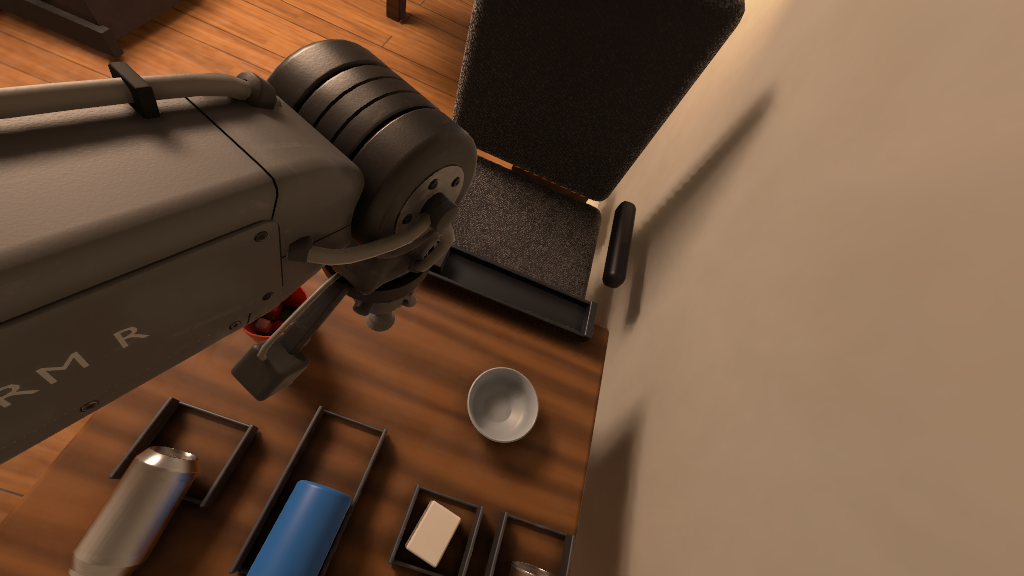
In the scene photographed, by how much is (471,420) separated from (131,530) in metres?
0.37

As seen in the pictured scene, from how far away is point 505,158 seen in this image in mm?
1151

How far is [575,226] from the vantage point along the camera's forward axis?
1163 millimetres

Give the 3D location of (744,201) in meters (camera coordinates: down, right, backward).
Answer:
(-0.169, 0.455, -0.765)

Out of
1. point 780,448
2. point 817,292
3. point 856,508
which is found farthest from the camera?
point 817,292

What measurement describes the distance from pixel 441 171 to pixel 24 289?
119 mm

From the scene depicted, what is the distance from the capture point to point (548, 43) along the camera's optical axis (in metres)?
0.86

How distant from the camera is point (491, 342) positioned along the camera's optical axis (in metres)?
0.67

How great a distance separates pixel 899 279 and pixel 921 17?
0.40 metres

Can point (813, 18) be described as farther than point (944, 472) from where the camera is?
Yes

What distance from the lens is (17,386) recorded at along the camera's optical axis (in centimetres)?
9.0

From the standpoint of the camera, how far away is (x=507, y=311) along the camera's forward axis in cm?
69.5

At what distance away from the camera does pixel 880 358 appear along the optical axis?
419 mm

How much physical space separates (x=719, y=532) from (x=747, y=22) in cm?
125.2

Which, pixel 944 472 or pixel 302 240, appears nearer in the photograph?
pixel 302 240

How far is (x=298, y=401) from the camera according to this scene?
21.44 inches

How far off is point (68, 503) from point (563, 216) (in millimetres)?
1077

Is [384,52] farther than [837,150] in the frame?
Yes

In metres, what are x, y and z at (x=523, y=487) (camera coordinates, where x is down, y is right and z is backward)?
(0.294, 0.017, -0.577)

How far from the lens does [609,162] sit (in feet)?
3.48

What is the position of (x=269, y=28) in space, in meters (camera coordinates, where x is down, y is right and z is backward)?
(-1.287, -1.203, -1.940)

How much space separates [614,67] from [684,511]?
0.87 meters

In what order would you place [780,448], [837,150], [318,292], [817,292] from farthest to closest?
[837,150] → [817,292] → [780,448] → [318,292]
